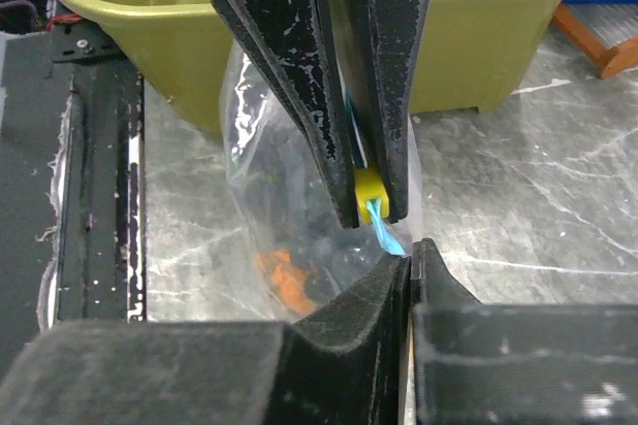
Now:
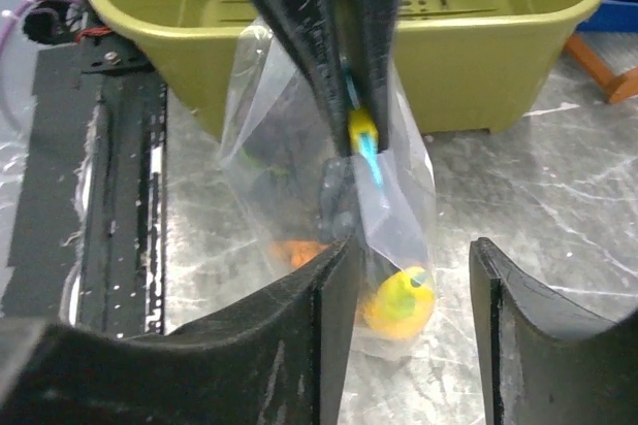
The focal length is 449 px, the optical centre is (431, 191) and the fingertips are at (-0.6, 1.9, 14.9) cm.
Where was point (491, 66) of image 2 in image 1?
[476, 40]
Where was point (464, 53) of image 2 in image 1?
[445, 26]
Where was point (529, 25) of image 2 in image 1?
out of view
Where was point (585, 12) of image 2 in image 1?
out of view
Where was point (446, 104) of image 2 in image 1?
[432, 83]
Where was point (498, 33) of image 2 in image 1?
[482, 3]
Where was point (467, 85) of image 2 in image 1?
[451, 61]
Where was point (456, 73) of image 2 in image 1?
[439, 49]
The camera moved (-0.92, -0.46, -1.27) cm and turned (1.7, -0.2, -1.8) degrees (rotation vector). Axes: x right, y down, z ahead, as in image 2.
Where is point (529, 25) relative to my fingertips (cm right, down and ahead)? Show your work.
Same point in image 1: out of view, so can't triangulate
Depth ≈ 31.4 cm
Right of the camera = (x - centre x) × depth / focal length = (529 - 431) × 31.4 / 449 = 6.9 cm
Down from the camera = (y - centre y) × depth / focal length = (25 - 191) × 31.4 / 449 = -11.6 cm
Offset = (right, down, depth) - fingertips = (6.9, -11.6, 31.4) - (-0.6, 1.9, 14.9) = (7.5, -13.5, 16.5) cm
Between the fingers? no
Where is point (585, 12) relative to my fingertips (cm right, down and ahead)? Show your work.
Same point in image 1: out of view, so can't triangulate
Depth ≈ 32.4 cm
Right of the camera = (x - centre x) × depth / focal length = (585 - 431) × 32.4 / 449 = 11.1 cm
Down from the camera = (y - centre y) × depth / focal length = (12 - 191) × 32.4 / 449 = -12.9 cm
Offset = (right, down, depth) - fingertips = (11.1, -12.9, 32.4) - (-0.6, 1.9, 14.9) = (11.7, -14.8, 17.5) cm
Between the fingers? no
